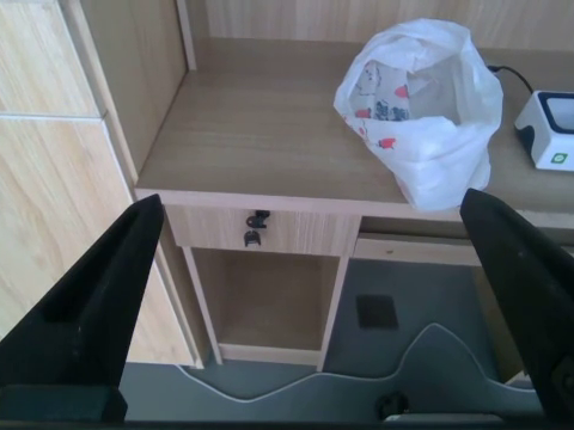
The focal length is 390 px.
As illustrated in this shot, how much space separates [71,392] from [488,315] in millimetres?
1257

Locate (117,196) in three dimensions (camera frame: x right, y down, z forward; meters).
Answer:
(-0.238, -0.025, 0.544)

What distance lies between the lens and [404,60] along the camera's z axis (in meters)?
0.683

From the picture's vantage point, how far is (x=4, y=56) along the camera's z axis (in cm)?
40.2

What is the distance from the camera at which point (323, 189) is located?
21.53 inches

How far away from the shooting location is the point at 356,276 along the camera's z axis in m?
1.209

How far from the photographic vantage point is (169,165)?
1.859 ft

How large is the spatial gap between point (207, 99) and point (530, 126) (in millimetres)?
514

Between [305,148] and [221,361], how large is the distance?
674 millimetres

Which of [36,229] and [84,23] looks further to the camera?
[36,229]

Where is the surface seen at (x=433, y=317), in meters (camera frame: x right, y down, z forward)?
(0.420, 0.296, 1.138)

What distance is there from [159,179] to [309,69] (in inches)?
14.74

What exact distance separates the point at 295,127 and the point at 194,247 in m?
0.272

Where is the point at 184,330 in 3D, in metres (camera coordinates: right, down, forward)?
(-0.222, 0.251, 0.836)

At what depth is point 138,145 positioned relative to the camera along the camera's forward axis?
541 millimetres

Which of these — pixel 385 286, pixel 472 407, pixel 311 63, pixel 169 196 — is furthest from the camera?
pixel 385 286

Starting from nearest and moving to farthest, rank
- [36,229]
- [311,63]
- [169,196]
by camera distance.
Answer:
[169,196] < [36,229] < [311,63]

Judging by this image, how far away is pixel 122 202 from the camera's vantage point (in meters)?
0.551

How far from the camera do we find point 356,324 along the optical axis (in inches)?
43.92

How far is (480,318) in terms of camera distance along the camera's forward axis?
114.5 centimetres

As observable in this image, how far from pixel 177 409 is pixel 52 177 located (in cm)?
69.7

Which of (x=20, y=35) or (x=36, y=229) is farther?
(x=36, y=229)

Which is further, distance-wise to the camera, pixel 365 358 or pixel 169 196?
pixel 365 358
